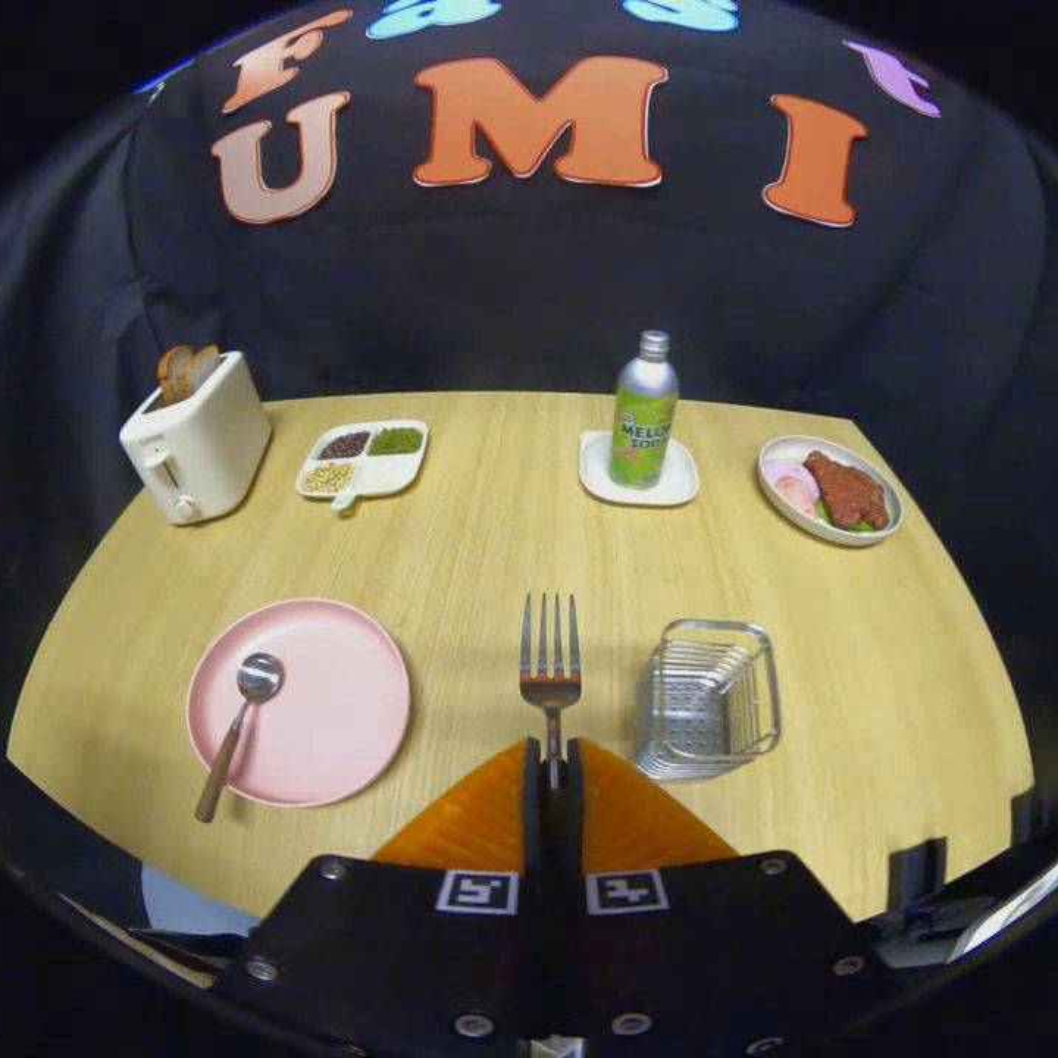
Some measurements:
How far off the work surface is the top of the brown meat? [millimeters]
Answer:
39 millimetres
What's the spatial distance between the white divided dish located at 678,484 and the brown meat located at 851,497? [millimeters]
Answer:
208 millimetres
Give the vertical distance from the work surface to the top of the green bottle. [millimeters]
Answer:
187 millimetres
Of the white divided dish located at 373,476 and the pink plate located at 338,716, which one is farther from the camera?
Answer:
the white divided dish
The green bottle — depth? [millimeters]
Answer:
421 millimetres
